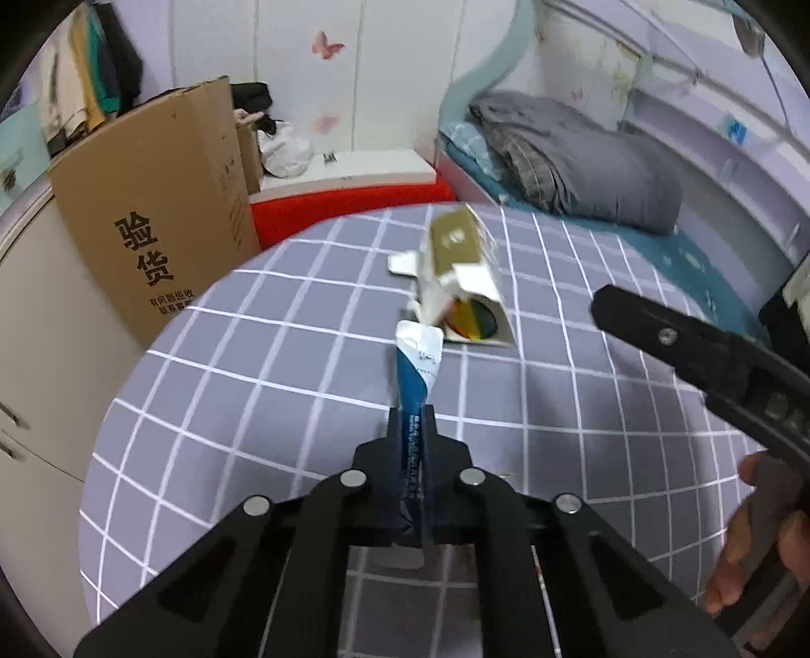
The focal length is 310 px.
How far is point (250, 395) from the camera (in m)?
0.141
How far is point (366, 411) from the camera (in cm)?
14.3
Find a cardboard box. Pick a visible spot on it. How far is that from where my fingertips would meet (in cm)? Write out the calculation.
Where the fingertips would meet: at (406, 419), depth ~ 13.1 cm
Cardboard box: at (454, 265), depth ~ 15.2 cm
Forward = object depth - fingertip depth = 15.2 - 13.1 = 2.1 cm
Right of the fingertips ~ 2.4 cm
Down from the fingertips ~ -7.1 cm
Distance = sqrt(forward**2 + right**2 + down**2) = sqrt(2.1**2 + 2.4**2 + (-7.1)**2) = 7.8 cm
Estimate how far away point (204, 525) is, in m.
0.098
